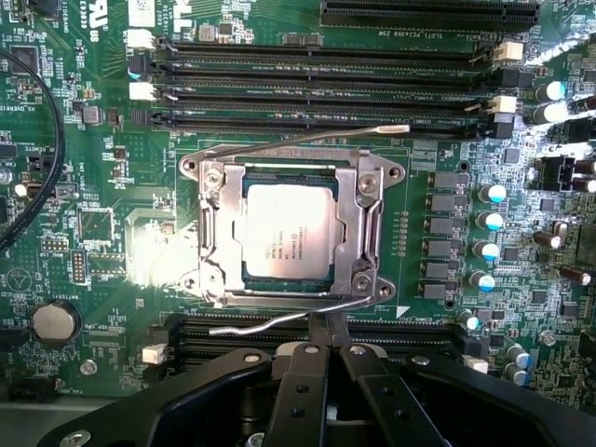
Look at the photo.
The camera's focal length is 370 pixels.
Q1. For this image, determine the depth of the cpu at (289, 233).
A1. about 0.163 meters

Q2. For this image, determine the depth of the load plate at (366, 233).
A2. about 0.165 meters

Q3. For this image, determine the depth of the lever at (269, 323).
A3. about 0.175 meters

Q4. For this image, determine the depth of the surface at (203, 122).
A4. about 0.162 meters

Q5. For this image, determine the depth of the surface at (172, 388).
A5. about 0.088 meters

